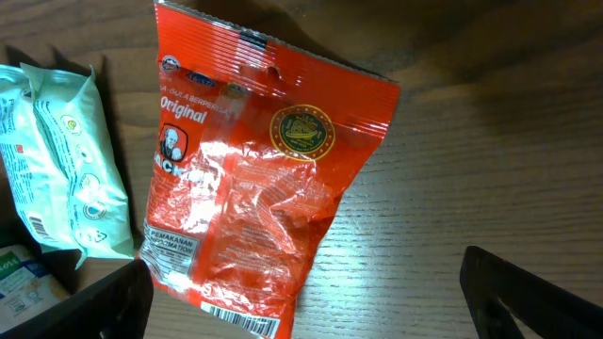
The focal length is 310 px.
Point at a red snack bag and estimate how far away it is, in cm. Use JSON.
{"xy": [277, 117], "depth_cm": 13.6}
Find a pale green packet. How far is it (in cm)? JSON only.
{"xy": [70, 197], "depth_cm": 19.0}
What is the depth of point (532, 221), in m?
0.144
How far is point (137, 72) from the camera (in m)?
0.174
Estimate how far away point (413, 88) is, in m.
0.140
